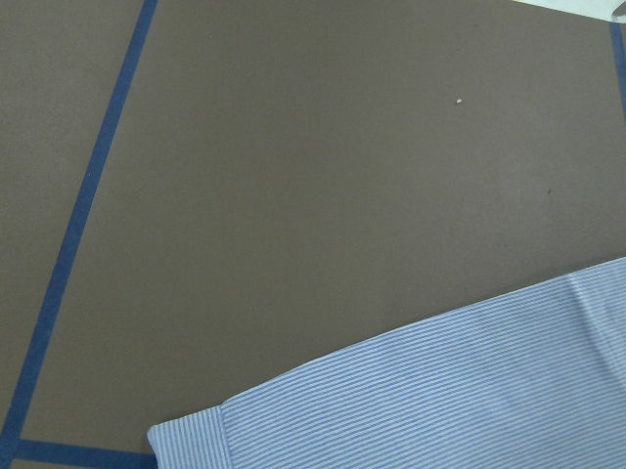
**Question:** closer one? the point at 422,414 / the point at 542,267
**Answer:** point at 422,414

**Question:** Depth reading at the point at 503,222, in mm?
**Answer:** 328

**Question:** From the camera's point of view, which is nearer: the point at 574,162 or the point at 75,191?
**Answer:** point at 75,191

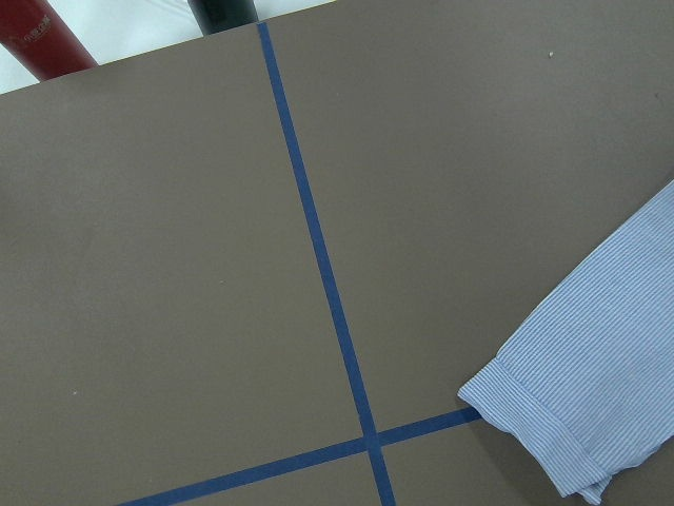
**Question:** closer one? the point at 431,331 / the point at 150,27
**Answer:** point at 431,331

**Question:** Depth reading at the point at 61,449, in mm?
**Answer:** 380

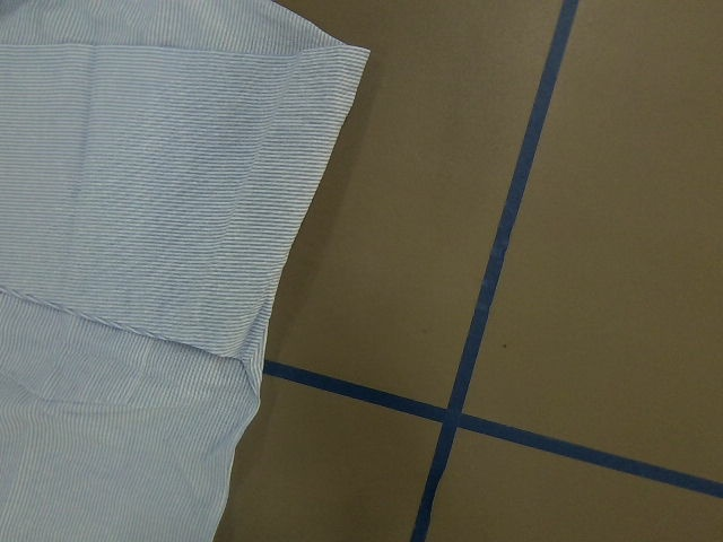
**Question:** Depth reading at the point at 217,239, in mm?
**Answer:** 352

